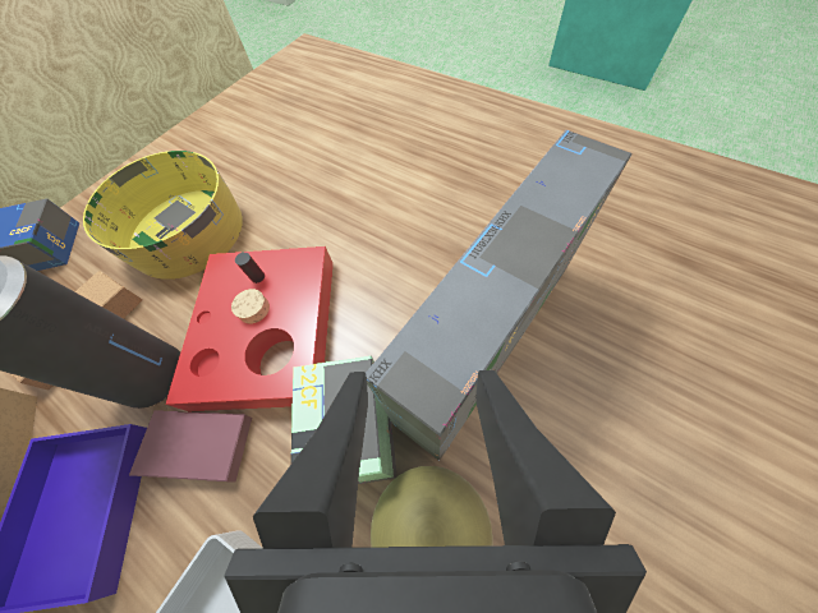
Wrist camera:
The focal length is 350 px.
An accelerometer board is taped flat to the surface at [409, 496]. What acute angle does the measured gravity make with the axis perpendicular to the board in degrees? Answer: 38°.
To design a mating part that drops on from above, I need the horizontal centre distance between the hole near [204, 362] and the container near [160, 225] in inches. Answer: 6.6 inches.
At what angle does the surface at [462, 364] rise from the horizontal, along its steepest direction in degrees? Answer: 0°.
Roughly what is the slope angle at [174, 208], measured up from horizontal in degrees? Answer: 0°.
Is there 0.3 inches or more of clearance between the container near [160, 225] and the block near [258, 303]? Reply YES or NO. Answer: YES.
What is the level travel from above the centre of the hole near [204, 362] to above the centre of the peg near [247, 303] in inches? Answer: 2.0 inches.
